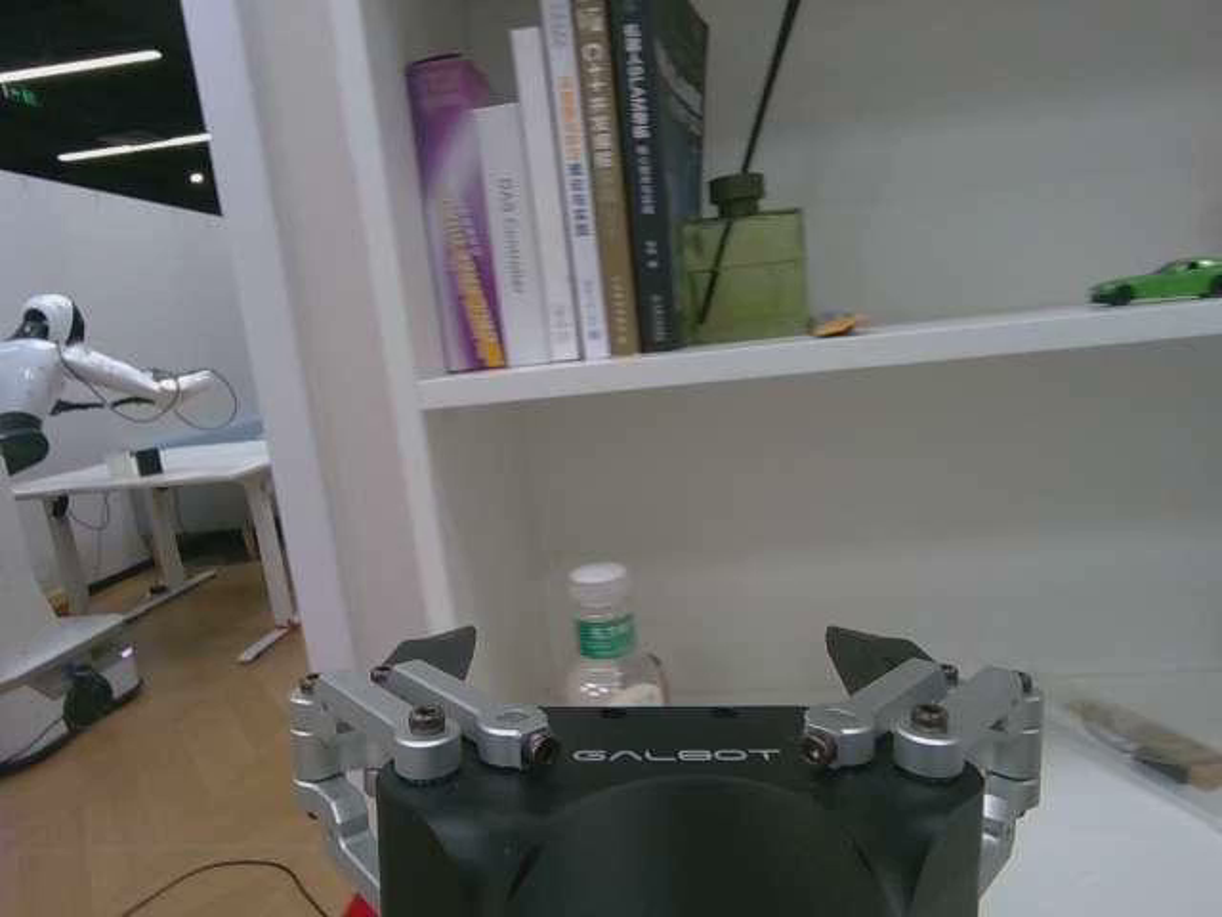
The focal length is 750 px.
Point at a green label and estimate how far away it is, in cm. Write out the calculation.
Position in the image: (600, 639)
Edge pixels: (579, 640), (634, 635)
Size in the image = sqrt((634 - 579)^2 + (640 - 635)^2) = 55 px
Actual size ≈ 3.8 cm
Depth = focal length * actual size / size in the image = 750 * 3.8 / 55 = 51.8 cm
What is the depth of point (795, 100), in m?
0.631
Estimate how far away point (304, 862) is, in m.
1.712
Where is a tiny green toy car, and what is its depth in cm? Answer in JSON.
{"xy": [1190, 276], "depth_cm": 45.2}
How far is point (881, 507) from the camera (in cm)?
68.9
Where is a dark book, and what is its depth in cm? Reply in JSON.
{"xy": [659, 42], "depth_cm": 48.6}
